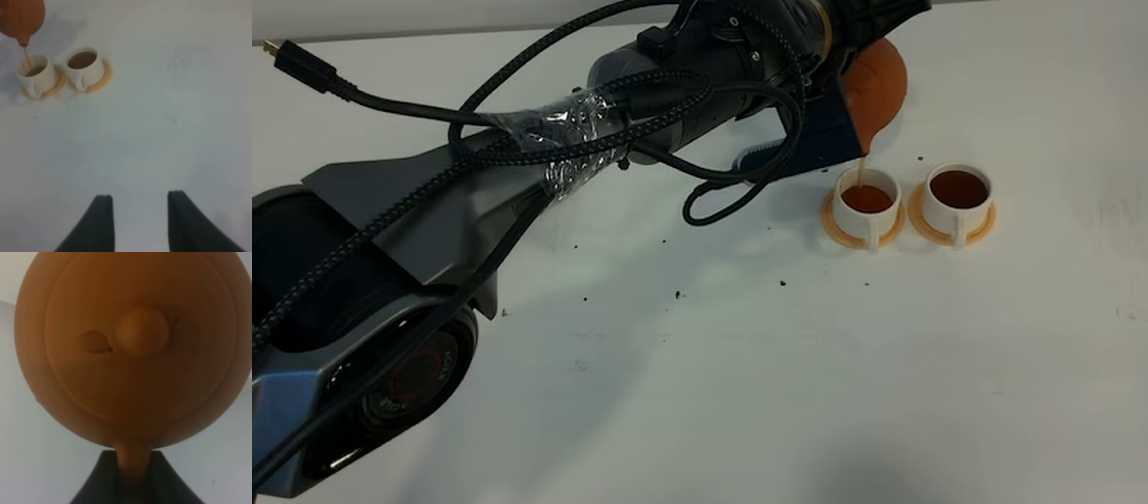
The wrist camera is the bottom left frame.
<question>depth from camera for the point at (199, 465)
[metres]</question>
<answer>about 0.317 m</answer>
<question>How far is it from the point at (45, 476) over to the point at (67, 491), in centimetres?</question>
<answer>about 2.8 cm</answer>
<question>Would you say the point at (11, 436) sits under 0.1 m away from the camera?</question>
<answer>no</answer>
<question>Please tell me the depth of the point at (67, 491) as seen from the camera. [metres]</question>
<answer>about 0.322 m</answer>
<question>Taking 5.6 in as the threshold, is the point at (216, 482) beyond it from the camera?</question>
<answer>yes</answer>
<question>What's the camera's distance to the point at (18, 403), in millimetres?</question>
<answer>about 326 mm</answer>
